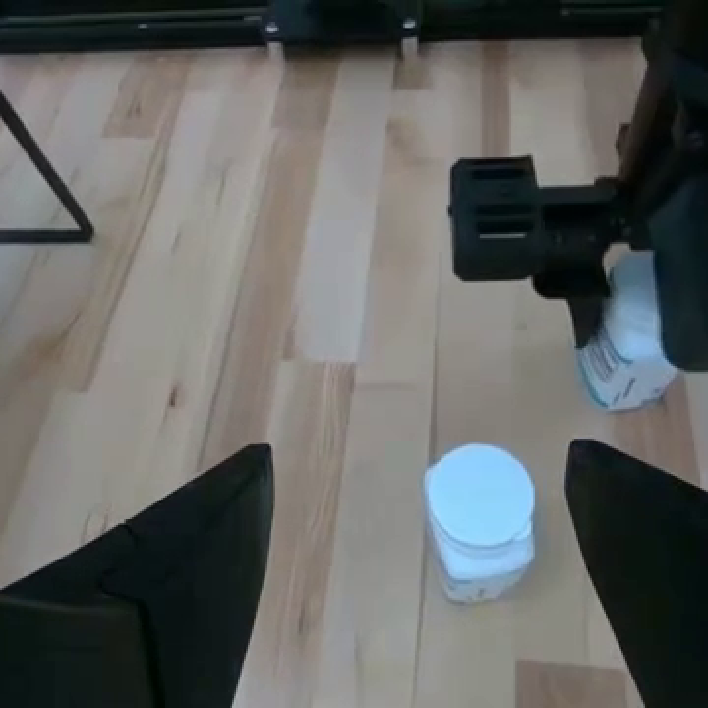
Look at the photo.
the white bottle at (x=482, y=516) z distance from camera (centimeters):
23
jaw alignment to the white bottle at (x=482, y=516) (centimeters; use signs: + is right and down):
[3, 8]
